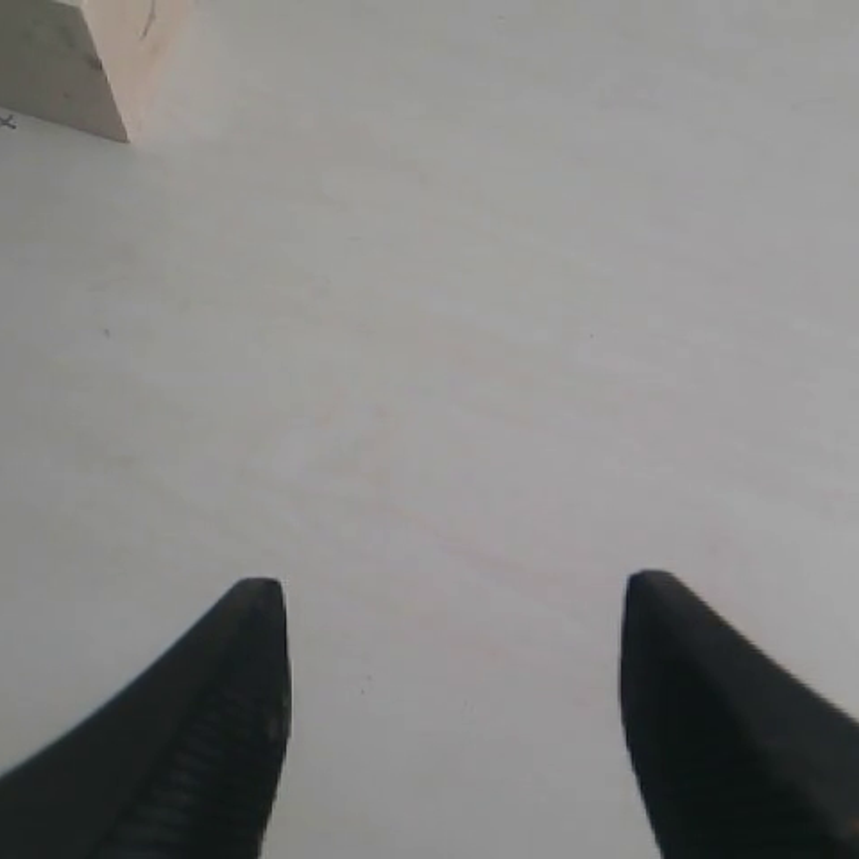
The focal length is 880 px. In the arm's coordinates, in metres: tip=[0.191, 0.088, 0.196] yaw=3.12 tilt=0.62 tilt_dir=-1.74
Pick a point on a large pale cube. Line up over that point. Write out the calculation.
Large pale cube: pixel (76, 63)
Where the gripper would land: (374, 633)
Gap right in the picture ≈ -0.119 m
Gap up in the picture ≈ 0.203 m
Picture right, in the arm's axes = (cos(yaw), sin(yaw)) = (cos(3.12), sin(3.12)) = (-1.000, 0.022)
Picture up, in the arm's axes = (-sin(yaw), cos(yaw)) = (-0.022, -1.000)
Move = gap right × picture right + gap up × picture up = -0.119 × (-1.000, 0.022) + 0.203 × (-0.022, -1.000) = (0.115, -0.206) m
New position = tip + move = (0.191, 0.088) + (0.115, -0.206) = (0.306, -0.118) m
Distance to move = √(0.115² + (-0.206)²) = 0.236 m
Lined up before moving (within 0.02 m)? 0.236 ≥ 0.02, so no
